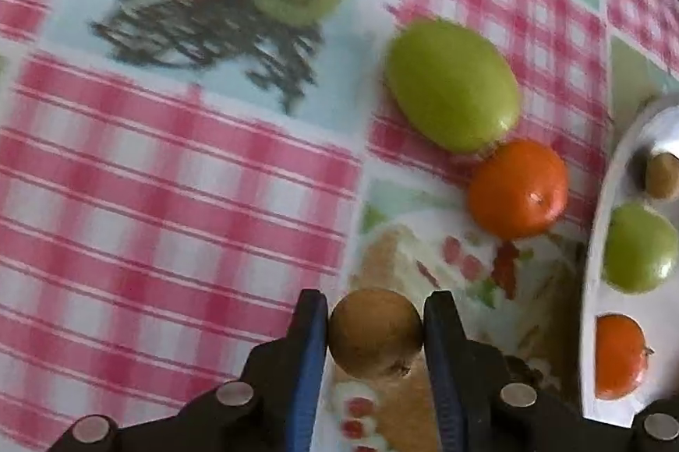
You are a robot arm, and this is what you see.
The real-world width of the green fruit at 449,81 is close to 4.9 centimetres.
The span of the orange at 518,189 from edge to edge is 3.8 centimetres.
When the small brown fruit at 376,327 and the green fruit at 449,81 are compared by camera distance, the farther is the green fruit.
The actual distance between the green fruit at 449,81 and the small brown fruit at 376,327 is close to 7.9 centimetres.
